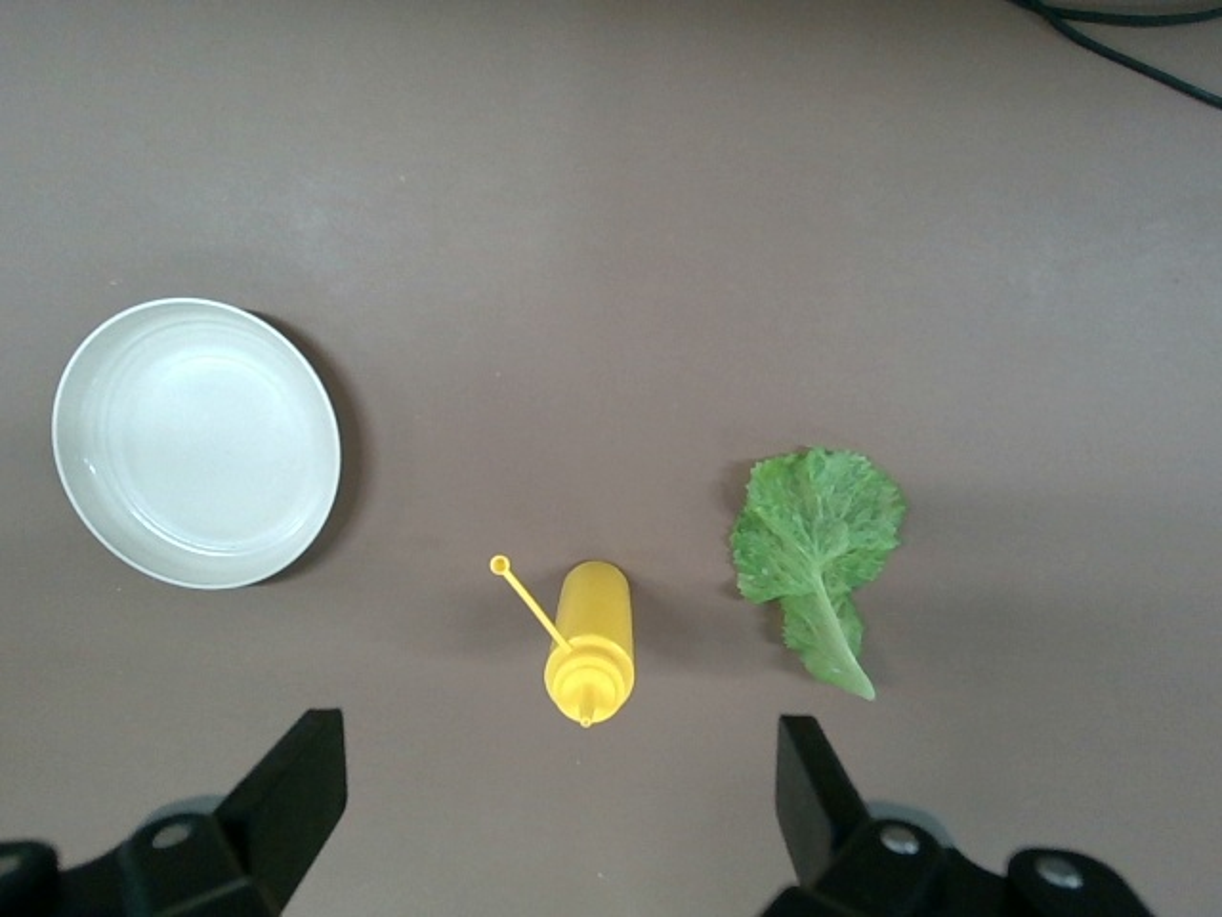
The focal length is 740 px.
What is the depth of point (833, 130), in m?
0.47
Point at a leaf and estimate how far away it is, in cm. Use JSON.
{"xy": [816, 530], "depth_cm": 49.5}
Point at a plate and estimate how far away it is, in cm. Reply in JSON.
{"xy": [193, 425], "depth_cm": 51.6}
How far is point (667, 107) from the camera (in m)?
0.47
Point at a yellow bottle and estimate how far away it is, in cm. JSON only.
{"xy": [592, 669], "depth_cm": 38.1}
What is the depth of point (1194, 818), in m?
0.54
